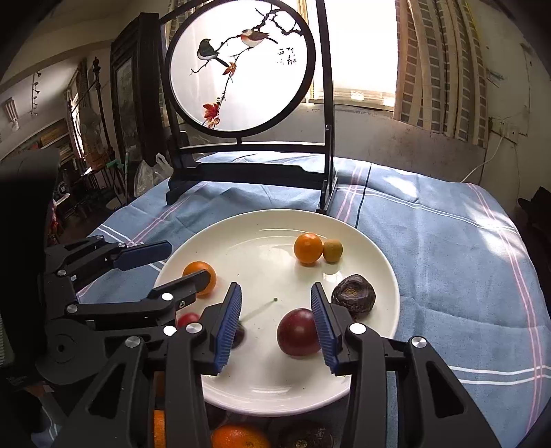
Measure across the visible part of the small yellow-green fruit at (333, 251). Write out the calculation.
Physical size ≈ 2.9 cm
Edges: (333, 239), (333, 264)
Size in the image = 264 − 239 = 25 px
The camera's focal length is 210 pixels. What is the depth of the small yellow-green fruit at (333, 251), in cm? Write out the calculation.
Depth = focal length × physical size ÷ size in the image = 210 × 2.9 ÷ 25 = 24.4 cm
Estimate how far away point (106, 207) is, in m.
1.93
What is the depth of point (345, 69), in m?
0.72
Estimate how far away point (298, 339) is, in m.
0.15
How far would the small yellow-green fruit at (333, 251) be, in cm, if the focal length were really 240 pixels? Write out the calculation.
Depth = focal length × physical size ÷ size in the image = 240 × 2.9 ÷ 25 = 27.8 cm
